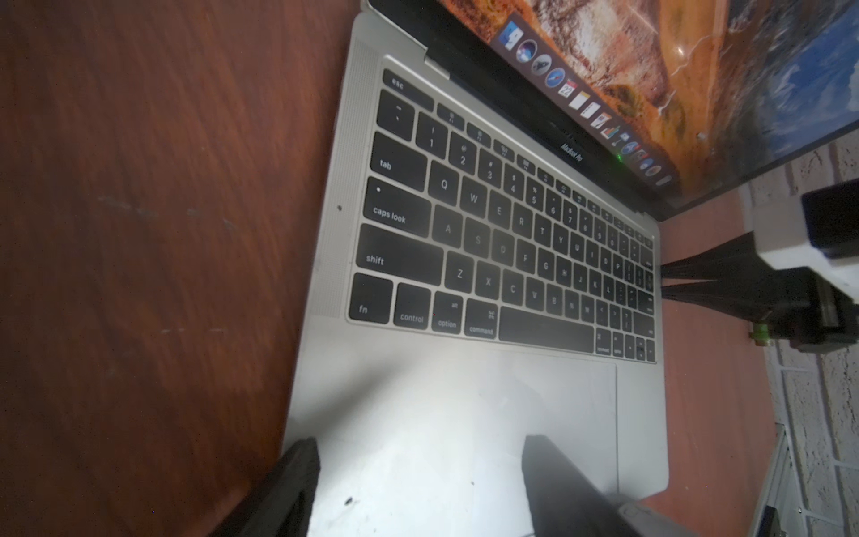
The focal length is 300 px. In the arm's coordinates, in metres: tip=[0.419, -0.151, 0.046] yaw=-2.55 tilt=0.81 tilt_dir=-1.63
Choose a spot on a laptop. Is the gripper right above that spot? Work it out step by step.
Laptop: at (526, 137)
Going straight down, the gripper lands at: (383, 422)
Offset right in the picture: about 0.091 m
Offset up in the picture: about 0.141 m
Picture right, in the arm's axes = (cos(yaw), sin(yaw)) = (cos(-2.55), sin(-2.55)) = (-0.830, -0.558)
Picture up, in the arm's axes = (-sin(yaw), cos(yaw)) = (0.558, -0.830)
Move = offset right * picture right + offset up * picture up = 0.091 * (-0.830, -0.558) + 0.141 * (0.558, -0.830) = (0.003, -0.168) m
New position = tip + move = (0.419, -0.151) + (0.003, -0.168) = (0.422, -0.319) m
Length of the move = sqrt(0.003^2 + (-0.168)^2) = 0.168 m
Lined up (within 0.02 m)? 0.168 >= 0.02, so no
